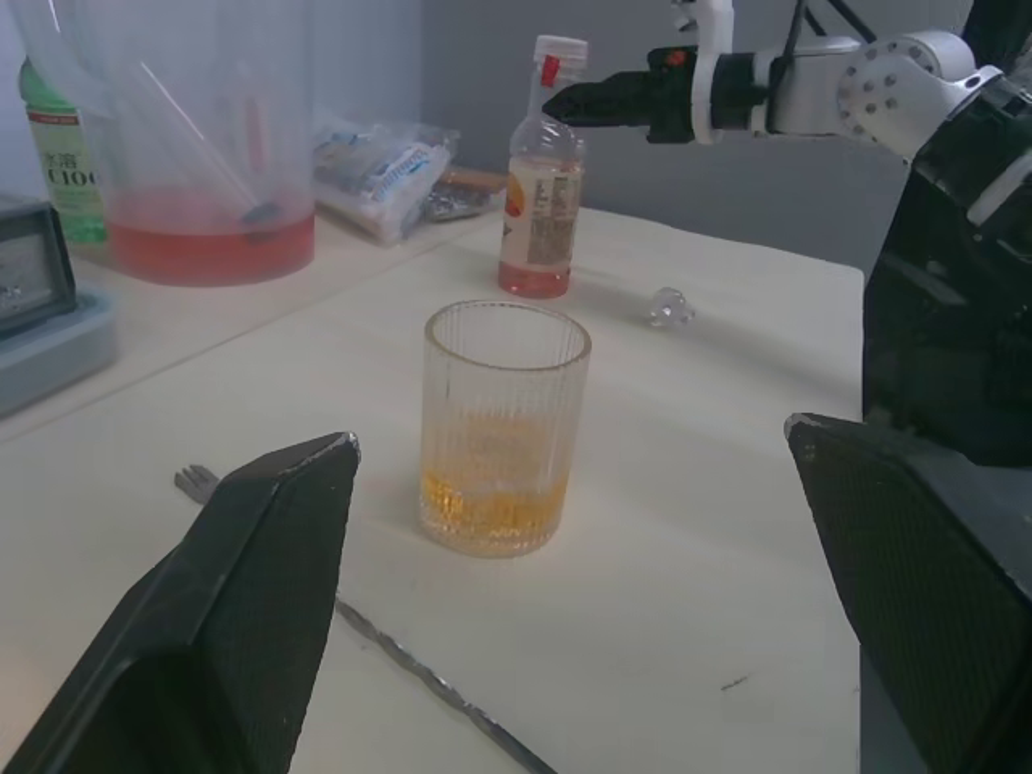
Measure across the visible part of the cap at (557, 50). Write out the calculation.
Real span: about 3.9 cm
Edge pixels: (535, 48), (588, 53)
Span in pixels = sqrt((588 - 535)^2 + (53 - 48)^2) = 53 px
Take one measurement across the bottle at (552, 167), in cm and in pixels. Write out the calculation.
Real span: about 5.7 cm
Edge pixels: (510, 164), (582, 170)
Span in pixels = sqrt((582 - 510)^2 + (170 - 164)^2) = 72 px
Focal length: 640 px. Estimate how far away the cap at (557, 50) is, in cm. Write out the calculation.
Distance from the camera = focal length * real span / span in pixels = 640 * 3.9 / 53 = 47.1 cm
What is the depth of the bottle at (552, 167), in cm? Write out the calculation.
Distance from the camera = focal length * real span / span in pixels = 640 * 5.7 / 72 = 50.7 cm
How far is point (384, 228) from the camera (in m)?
0.579
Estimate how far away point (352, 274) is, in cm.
52.5
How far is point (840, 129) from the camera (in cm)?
39.2
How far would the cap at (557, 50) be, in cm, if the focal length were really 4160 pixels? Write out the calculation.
Distance from the camera = focal length * real span / span in pixels = 4160 * 3.9 / 53 = 306.1 cm
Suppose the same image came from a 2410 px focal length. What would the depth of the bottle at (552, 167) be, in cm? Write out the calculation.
Distance from the camera = focal length * real span / span in pixels = 2410 * 5.7 / 72 = 190.8 cm
